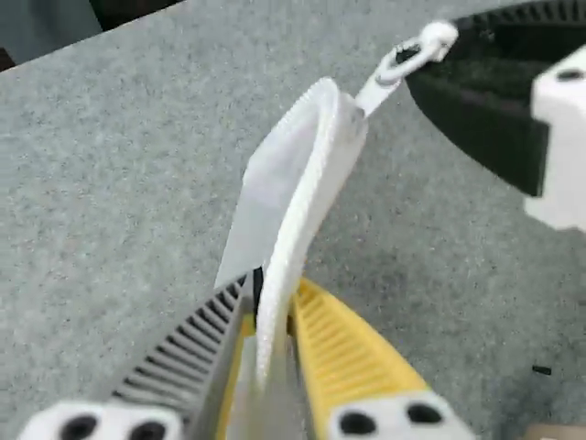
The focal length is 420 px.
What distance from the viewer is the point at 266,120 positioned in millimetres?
408

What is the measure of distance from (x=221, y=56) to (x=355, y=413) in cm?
41.4

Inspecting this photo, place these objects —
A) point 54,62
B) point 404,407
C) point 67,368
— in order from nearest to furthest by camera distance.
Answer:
point 404,407 < point 67,368 < point 54,62

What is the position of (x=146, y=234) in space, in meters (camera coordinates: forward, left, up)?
(0.361, 0.118, -0.017)

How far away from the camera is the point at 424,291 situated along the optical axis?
0.356 m

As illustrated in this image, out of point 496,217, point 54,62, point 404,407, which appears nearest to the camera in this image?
point 404,407

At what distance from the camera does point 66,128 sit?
39.4 centimetres

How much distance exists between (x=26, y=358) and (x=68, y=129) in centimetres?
20.4

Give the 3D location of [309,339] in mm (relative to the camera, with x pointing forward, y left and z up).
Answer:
(100, -6, -30)

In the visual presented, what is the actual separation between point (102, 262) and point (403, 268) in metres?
0.257

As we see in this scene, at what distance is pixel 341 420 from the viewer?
7.7 cm

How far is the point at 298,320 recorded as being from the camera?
0.350 feet

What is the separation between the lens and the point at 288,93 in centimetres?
41.9

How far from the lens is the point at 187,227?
364 mm

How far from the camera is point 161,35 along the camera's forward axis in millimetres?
438

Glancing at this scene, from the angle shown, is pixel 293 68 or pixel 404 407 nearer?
pixel 404 407

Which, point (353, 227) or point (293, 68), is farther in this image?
point (293, 68)

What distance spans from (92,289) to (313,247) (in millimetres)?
186

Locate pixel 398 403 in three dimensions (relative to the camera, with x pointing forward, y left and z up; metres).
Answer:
(0.077, -0.021, -0.035)

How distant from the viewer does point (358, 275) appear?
0.357 metres

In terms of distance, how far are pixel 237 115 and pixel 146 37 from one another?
0.136 metres

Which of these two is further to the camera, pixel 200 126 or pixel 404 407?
pixel 200 126

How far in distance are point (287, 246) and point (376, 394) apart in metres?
0.045
